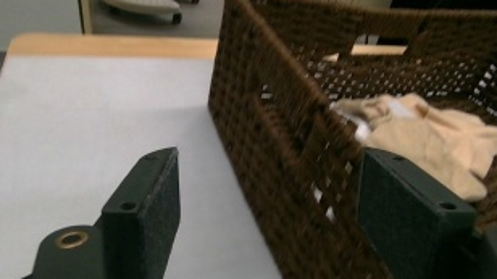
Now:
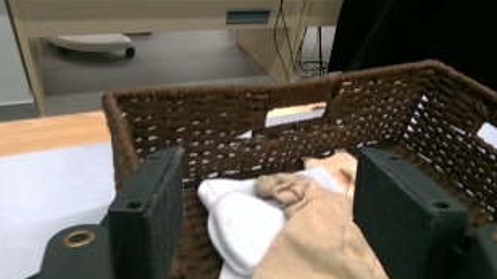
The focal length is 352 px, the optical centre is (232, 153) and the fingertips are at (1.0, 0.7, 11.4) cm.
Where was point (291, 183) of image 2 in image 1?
[376, 101]
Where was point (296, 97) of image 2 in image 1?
[386, 26]
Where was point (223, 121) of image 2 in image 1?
[317, 38]
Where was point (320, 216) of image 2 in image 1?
[403, 132]
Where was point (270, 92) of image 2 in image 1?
[365, 15]
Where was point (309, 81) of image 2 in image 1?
[400, 11]
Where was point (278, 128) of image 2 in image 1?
[362, 56]
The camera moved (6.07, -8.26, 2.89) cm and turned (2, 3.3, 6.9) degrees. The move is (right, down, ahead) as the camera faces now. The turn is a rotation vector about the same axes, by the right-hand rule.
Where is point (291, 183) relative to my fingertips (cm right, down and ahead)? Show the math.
Same point in image 1: (376, 101)
Lens distortion: small
Corrected for the turn = (376, 101) rotated by (-2, -3.3, -6.9) degrees = (346, 99)
Shift in y = 99 - 183 = -84 px
Pixels from centre = 99 - 153 = -54 px
Depth = (focal length * move down - pixels from centre * move ahead) / shift = (352 * (-8.26) - (-54) * 2.89) / (-84) = (-2907.52 - (-156.06)) / (-84) = -2751.46 / (-84) = 32.8 cm
Right of the camera = (x - centre x) * depth / focal length = (291 - 232) * 32.8 / 352 = 5.5 cm
Down from the camera = (y - centre y) * depth / focal length = (183 - 153) * 32.8 / 352 = 2.8 cm
From the fingertips = (right, down, depth) - fingertips = (5.5, 2.8, 32.8) - (1.0, 0.7, 11.4) = (4.5, 2.1, 21.4) cm
Between the fingers? no
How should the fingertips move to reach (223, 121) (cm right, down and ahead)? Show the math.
Same point in image 1: (317, 38)
Lens distortion: small
Corrected for the turn = (317, 38) rotated by (-2, -3.3, -6.9) degrees = (282, 45)
Shift in y = 45 - 121 = -76 px
Pixels from centre = 45 - 153 = -108 px
Depth = (focal length * move down - pixels from centre * move ahead) / shift = (352 * (-8.26) - (-108) * 2.89) / (-76) = (-2907.52 - (-312.12)) / (-76) = -2595.4 / (-76) = 34.1 cm
Right of the camera = (x - centre x) * depth / focal length = (223 - 232) * 34.1 / 352 = -0.9 cm
Down from the camera = (y - centre y) * depth / focal length = (121 - 153) * 34.1 / 352 = -3.1 cm
From the fingertips = (right, down, depth) - fingertips = (-0.9, -3.1, 34.1) - (1.0, 0.7, 11.4) = (-1.9, -3.8, 22.7) cm
Between the fingers? no
